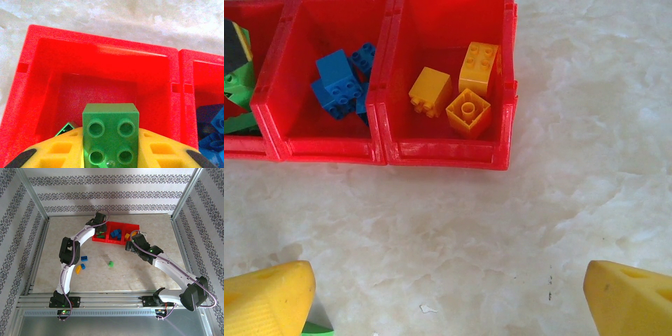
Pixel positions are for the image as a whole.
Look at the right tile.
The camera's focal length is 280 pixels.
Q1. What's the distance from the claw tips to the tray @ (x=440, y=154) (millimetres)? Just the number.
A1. 179

